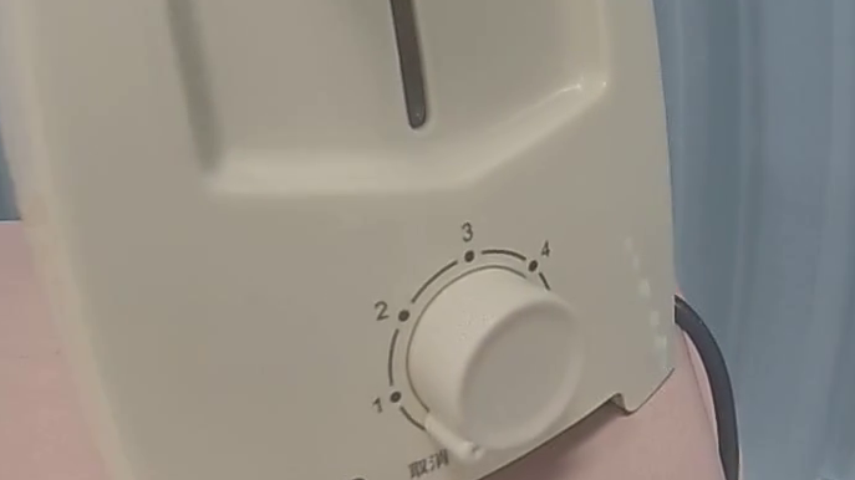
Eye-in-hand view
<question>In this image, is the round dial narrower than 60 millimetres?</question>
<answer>Yes.</answer>
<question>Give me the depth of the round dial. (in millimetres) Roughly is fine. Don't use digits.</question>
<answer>Ninety-eight millimetres.</answer>
